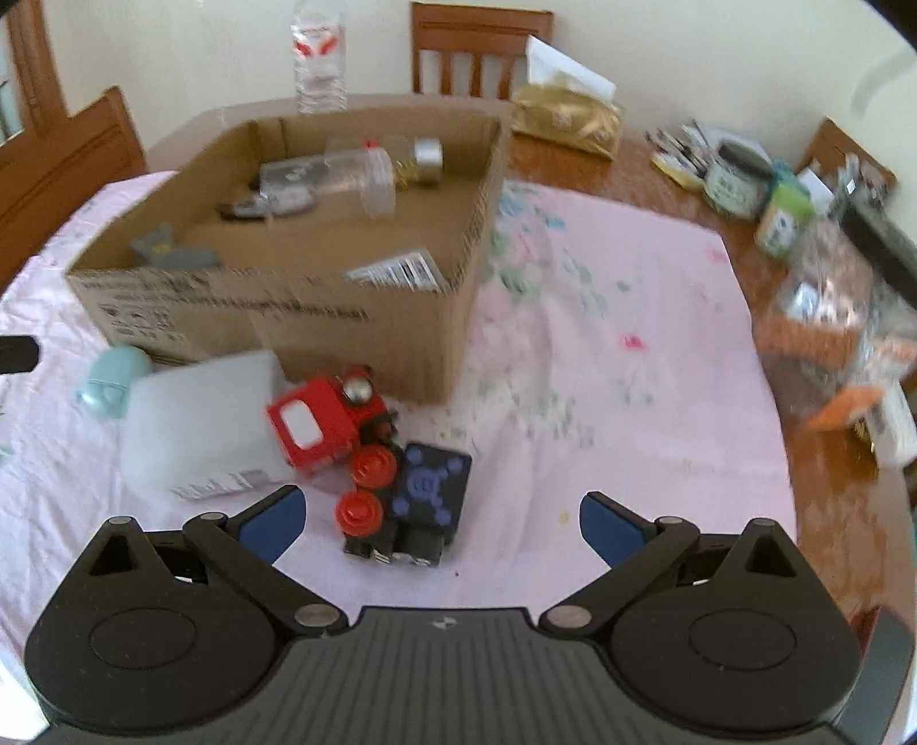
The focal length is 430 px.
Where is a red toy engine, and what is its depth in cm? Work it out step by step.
Position in the image: (326, 417)
Opposite edges: (279, 440), (381, 397)
Span in the image = sqrt((381 - 279)**2 + (440 - 397)**2) = 111 px
Actual span ~ 4.4 cm
Depth = focal length * actual span / span in the image = 430 * 4.4 / 111 = 17.0 cm
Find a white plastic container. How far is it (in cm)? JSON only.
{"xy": [199, 435], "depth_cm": 16.4}
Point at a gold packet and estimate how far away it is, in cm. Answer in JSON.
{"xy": [559, 114], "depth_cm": 39.9}
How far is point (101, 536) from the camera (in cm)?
6.6
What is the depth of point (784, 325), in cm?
23.3
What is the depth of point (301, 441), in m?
0.154
